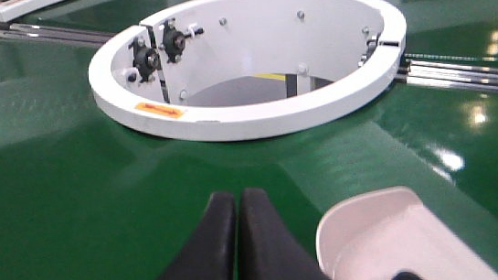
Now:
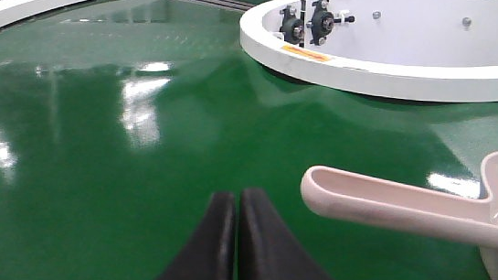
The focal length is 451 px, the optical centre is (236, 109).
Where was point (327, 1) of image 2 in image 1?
[174, 20]
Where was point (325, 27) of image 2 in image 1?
[178, 47]
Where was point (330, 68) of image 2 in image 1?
[185, 124]
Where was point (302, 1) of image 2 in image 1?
[149, 28]
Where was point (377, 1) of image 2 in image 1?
[221, 9]
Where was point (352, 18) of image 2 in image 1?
[201, 30]
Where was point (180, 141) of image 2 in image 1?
[50, 255]
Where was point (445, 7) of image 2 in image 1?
[280, 5]
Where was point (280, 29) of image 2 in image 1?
[134, 63]
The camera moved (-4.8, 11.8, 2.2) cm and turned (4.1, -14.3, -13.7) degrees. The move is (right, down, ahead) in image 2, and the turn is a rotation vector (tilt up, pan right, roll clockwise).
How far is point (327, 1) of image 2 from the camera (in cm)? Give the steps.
In image 1: (174, 20)
Lens distortion: small
Corrected for the turn = (174, 20) rotated by (-4.1, 14.3, 13.7) degrees = (305, 54)
Disparity in y = 54 - 1 = 53 px
Pixels from centre = 54 - 109 = -55 px
Depth = (focal length · move down - pixels from centre · move ahead) / disparity = (451 · 11.8 - (-55) · 2.2) / 53 = (5321.8 - (-121)) / 53 = 5442.8 / 53 = 102.7 cm
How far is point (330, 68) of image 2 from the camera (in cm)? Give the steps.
In image 1: (185, 124)
Lens distortion: small
Corrected for the turn = (185, 124) rotated by (-4.1, 14.3, 13.7) degrees = (291, 157)
Disparity in y = 157 - 68 = 89 px
Pixels from centre = 157 - 109 = 48 px
Depth = (focal length · move down - pixels from centre · move ahead) / disparity = (451 · 11.8 - 48 · 2.2) / 89 = (5321.8 - 105.6) / 89 = 5216.2 / 89 = 58.6 cm
